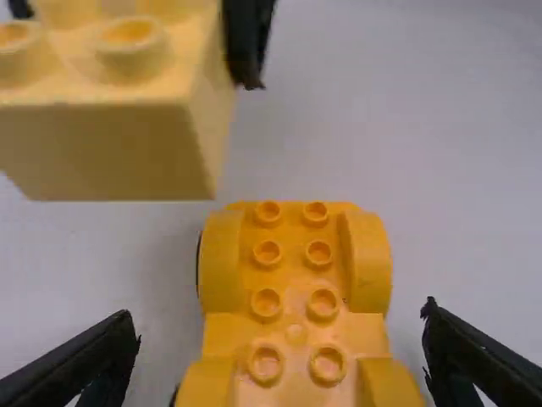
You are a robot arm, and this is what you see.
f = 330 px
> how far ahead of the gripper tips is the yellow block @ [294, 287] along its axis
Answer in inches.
0.3
